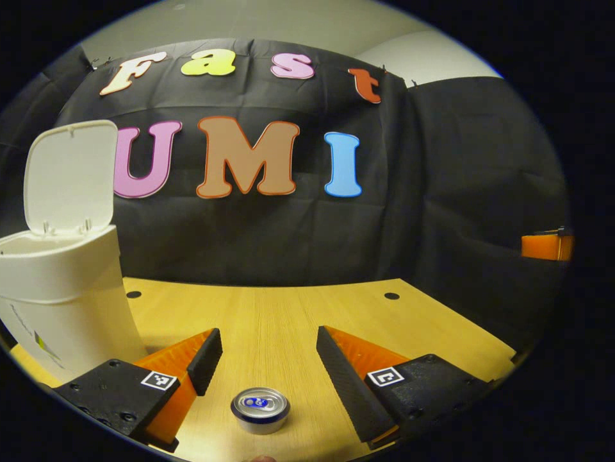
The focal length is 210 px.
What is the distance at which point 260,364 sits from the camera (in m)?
0.297

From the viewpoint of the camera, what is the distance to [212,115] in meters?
0.516

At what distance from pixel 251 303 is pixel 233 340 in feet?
0.590

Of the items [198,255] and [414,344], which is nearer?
[414,344]

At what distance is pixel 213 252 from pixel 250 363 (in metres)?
0.445

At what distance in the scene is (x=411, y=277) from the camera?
819 mm

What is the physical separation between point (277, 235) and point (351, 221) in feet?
0.915

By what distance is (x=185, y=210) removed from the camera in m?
0.562

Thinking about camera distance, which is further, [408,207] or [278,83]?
[408,207]

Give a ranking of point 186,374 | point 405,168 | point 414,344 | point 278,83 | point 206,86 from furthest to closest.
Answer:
point 405,168 > point 278,83 > point 206,86 > point 414,344 > point 186,374

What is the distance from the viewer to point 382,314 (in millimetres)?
517

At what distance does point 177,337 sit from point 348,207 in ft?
2.279

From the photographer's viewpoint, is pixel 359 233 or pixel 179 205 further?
pixel 359 233

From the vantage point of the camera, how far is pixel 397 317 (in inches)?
19.38

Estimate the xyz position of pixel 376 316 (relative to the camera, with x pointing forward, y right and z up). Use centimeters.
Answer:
(50.5, 20.5, -26.7)

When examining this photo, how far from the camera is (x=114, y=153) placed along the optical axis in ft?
0.561

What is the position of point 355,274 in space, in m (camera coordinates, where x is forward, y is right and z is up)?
(0.806, 0.205, -0.202)

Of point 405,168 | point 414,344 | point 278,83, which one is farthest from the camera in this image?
point 405,168

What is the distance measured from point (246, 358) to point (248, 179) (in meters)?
0.557

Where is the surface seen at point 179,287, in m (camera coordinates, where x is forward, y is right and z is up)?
(0.557, -0.423, -0.219)

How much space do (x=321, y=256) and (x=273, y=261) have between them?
0.178 m

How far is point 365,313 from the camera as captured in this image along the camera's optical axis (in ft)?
1.711

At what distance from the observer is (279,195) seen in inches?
25.55
